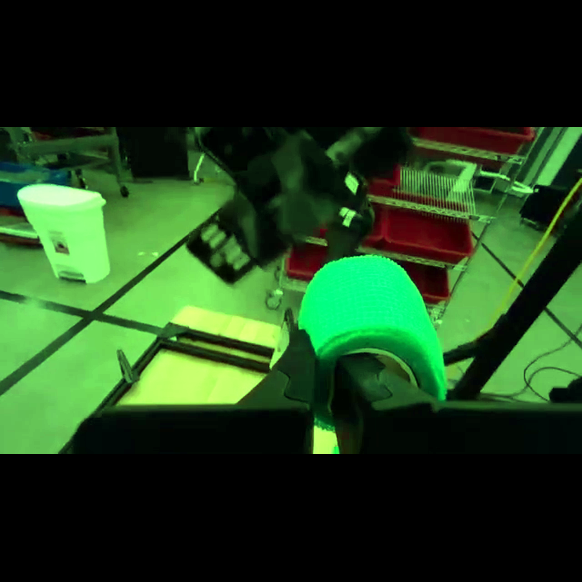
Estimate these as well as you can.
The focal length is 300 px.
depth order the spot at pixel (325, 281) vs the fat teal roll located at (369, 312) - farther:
spot at pixel (325, 281)
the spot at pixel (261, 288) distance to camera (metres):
2.4
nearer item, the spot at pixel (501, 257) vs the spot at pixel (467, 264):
spot at pixel (467, 264)
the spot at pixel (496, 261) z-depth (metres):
3.5
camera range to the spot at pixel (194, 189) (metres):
4.2
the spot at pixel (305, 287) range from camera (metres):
2.1
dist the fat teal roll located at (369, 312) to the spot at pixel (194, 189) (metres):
4.6
